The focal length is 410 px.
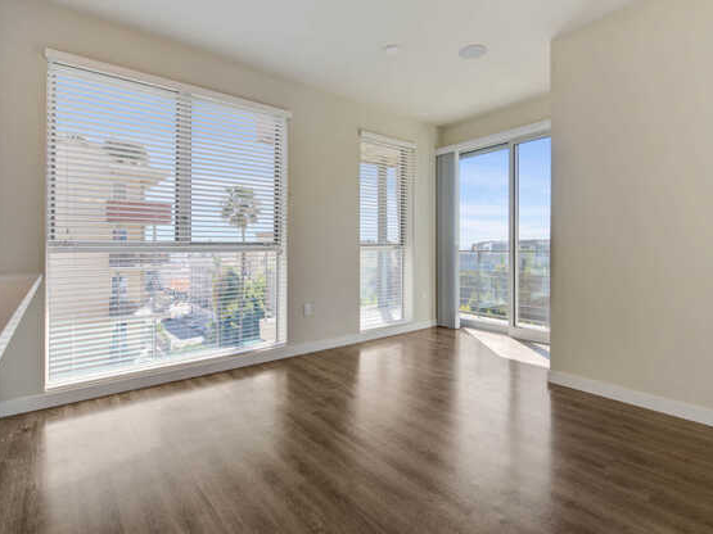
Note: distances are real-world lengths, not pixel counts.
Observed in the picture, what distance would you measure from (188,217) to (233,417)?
1669 mm

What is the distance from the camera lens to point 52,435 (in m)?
2.37

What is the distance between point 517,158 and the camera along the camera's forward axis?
468cm

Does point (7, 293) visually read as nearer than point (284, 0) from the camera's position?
Yes

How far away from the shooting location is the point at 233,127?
3.62m

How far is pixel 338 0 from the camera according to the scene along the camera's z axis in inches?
106

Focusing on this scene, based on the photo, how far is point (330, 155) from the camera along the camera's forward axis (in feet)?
14.0

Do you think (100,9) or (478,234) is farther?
(478,234)

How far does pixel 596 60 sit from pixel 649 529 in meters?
2.89

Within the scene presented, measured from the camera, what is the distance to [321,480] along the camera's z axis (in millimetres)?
1861

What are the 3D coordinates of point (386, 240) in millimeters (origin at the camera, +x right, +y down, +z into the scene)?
(366, -321, 4946)

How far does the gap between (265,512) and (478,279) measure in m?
4.16

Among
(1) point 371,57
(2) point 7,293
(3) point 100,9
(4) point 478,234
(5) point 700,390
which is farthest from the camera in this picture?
(4) point 478,234

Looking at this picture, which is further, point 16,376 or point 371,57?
point 371,57

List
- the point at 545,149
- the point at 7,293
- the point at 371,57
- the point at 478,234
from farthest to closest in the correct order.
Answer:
the point at 478,234
the point at 545,149
the point at 371,57
the point at 7,293

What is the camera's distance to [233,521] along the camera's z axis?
1599 mm

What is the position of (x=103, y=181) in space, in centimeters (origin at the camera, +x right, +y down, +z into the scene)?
(-181, -61, 301)

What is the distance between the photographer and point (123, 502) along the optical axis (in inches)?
68.4

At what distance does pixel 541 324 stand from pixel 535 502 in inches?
125

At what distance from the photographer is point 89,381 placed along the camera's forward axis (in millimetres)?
2961

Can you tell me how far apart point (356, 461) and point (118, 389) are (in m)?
2.01

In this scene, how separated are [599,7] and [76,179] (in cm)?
377

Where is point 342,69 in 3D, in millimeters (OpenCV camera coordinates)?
(-123, -1792, 3710)
